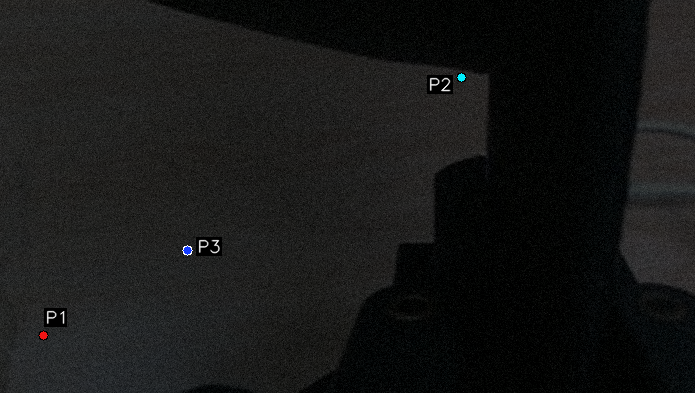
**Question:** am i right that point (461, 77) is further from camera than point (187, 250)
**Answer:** yes

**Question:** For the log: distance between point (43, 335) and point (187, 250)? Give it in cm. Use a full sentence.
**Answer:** As the crow flies, point (43, 335) to point (187, 250) is 5.7 cm.

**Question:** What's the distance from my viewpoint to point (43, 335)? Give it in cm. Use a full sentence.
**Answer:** From the lens, point (43, 335) is about 23.5 cm away.

